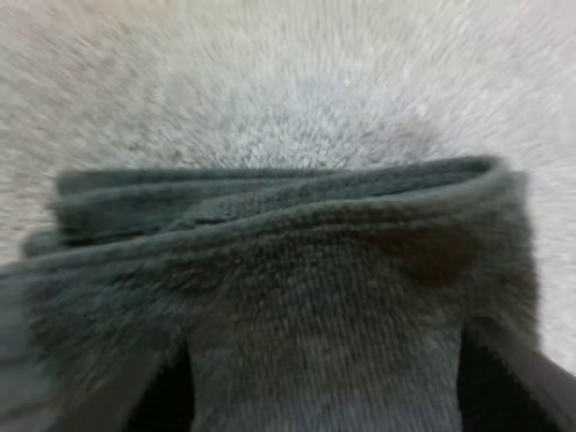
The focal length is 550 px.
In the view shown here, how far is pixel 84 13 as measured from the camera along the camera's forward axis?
147 millimetres

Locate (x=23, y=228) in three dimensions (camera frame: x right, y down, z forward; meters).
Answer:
(-0.072, 0.001, 0.144)

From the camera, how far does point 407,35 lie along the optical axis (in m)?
0.148

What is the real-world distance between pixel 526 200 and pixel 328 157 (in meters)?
0.054

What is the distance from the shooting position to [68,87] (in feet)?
0.491

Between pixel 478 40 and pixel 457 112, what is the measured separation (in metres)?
0.019

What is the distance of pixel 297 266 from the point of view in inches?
5.02

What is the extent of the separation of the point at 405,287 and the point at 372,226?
17mm

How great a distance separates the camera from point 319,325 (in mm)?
130

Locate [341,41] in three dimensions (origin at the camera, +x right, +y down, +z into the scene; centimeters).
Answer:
(1.1, -5.0, 14.9)

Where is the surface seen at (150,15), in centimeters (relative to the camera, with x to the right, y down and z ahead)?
(-4.0, -5.6, 14.8)

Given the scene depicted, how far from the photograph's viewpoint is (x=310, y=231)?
0.411ft

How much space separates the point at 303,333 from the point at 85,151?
0.078m

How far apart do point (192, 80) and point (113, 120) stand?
0.024 m

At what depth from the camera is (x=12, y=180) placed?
5.95 inches

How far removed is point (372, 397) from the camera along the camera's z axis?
132mm

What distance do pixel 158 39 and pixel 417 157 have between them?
0.077 metres

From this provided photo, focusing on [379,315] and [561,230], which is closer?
[379,315]

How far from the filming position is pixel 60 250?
134mm
